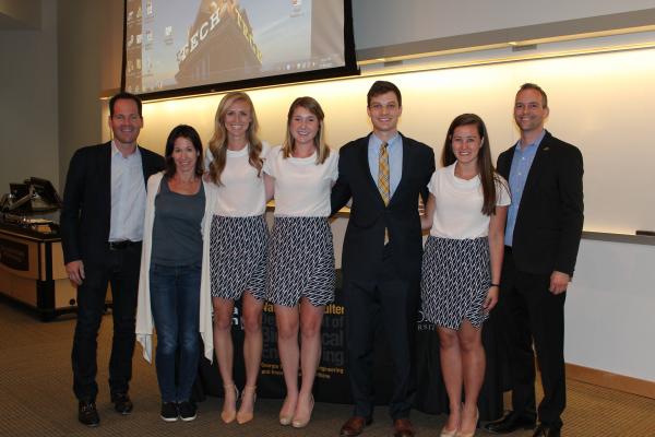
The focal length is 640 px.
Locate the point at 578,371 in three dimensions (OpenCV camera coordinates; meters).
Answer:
(1.63, 1.00, 4.20)

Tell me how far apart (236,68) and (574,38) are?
3021mm

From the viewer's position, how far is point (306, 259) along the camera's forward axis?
317cm

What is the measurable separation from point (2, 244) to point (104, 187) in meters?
3.50

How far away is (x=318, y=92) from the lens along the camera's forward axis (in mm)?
5547

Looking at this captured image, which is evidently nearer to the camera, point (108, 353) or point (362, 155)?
point (362, 155)

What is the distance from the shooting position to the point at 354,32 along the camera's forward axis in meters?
5.09

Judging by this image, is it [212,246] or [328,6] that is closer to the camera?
[212,246]

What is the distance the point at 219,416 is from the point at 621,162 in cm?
281

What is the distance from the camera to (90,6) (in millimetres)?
7688

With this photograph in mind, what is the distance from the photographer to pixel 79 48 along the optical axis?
7.95m

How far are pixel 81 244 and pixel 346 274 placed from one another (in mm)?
1415

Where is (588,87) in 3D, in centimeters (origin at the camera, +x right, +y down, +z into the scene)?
(164, -82, 404)

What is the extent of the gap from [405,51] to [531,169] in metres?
1.95

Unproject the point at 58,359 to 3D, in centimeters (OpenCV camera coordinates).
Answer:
(-193, 101, 461)

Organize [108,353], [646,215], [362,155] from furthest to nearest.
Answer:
[108,353] > [646,215] > [362,155]

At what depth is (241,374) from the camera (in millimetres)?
3678

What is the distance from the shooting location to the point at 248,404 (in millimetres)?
3418

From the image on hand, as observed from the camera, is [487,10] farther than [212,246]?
Yes

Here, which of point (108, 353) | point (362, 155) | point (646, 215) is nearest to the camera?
point (362, 155)

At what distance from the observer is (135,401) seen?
12.4 ft

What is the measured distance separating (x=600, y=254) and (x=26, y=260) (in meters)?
4.79

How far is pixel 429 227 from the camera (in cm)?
327
